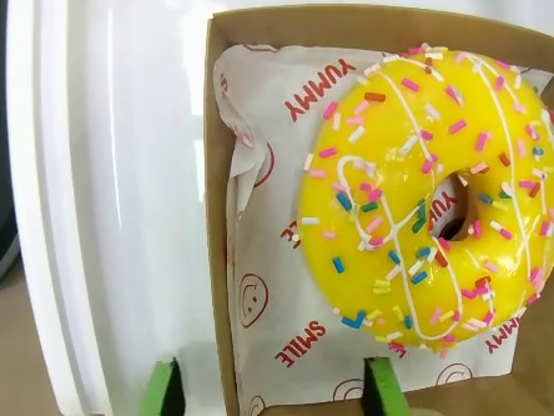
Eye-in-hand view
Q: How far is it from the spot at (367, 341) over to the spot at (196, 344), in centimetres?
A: 6.2cm
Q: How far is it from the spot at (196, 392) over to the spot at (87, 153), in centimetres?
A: 9.4cm
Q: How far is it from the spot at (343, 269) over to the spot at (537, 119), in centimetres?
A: 7.1cm
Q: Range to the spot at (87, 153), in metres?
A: 0.131m
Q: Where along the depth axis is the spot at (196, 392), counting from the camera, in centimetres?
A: 15.6cm
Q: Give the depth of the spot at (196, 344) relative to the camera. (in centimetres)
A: 15.3cm
